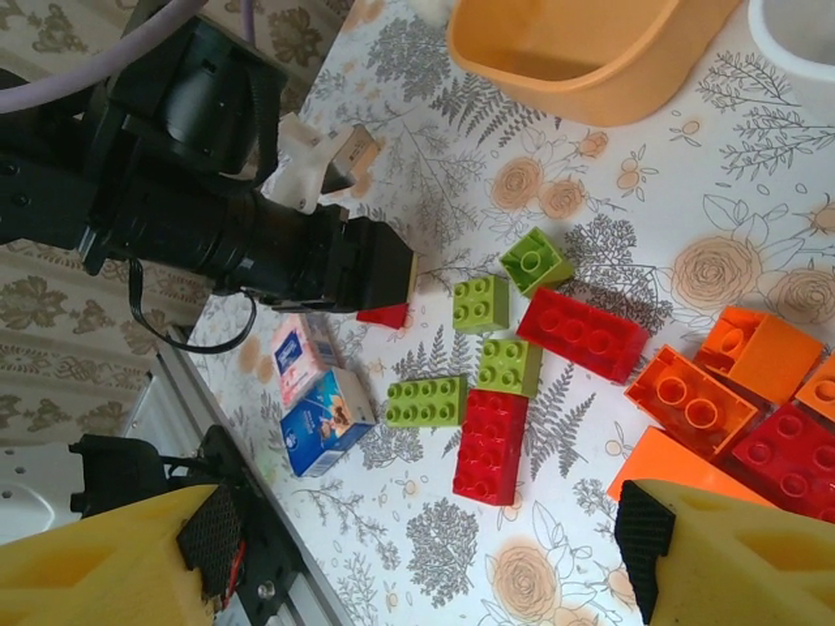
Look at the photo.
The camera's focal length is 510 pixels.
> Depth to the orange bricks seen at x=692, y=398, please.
23.2 centimetres
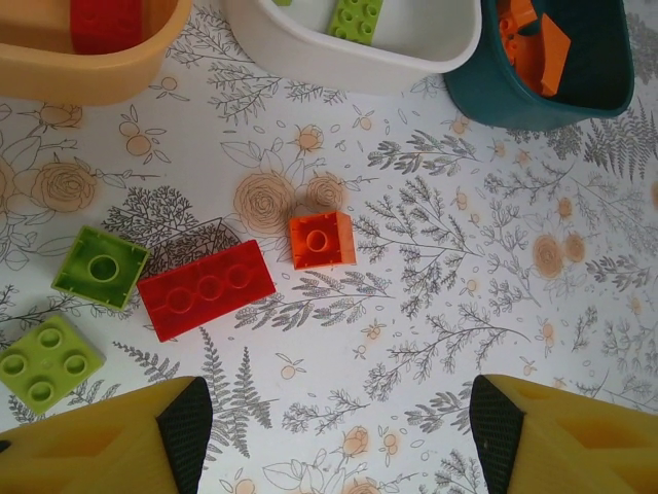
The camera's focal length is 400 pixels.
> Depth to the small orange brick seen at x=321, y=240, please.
24.1 centimetres
